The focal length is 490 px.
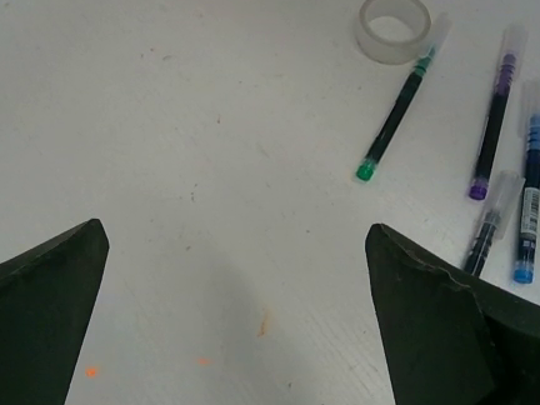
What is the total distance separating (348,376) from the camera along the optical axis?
0.27 metres

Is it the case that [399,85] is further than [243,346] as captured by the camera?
Yes

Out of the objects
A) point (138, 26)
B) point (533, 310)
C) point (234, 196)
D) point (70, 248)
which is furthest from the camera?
point (138, 26)

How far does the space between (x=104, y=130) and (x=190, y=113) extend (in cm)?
5.9

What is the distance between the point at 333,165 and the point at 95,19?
0.21 metres

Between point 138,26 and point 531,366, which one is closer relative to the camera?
point 531,366

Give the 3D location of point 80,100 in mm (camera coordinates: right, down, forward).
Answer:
(-132, -71, 334)

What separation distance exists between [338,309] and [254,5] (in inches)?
9.15

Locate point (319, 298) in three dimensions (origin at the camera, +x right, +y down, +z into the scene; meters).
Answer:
(0.028, 0.054, 0.282)

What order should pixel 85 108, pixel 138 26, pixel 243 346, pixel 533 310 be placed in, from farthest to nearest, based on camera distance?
pixel 138 26 → pixel 85 108 → pixel 243 346 → pixel 533 310

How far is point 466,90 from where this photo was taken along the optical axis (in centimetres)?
33.4

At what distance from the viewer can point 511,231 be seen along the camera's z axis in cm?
29.6

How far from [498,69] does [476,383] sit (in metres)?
0.31

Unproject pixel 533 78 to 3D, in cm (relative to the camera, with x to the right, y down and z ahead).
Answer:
(18.1, -8.6, 33.7)

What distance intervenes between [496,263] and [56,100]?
0.30 meters

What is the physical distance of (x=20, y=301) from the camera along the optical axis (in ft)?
0.32

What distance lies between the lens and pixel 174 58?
348 millimetres

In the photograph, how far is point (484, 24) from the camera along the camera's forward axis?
35.6 cm

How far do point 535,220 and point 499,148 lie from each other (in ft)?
0.18

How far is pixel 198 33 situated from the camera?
35.6cm

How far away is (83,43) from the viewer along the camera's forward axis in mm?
354

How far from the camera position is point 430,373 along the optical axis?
10.1 centimetres

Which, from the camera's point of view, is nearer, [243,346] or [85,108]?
[243,346]
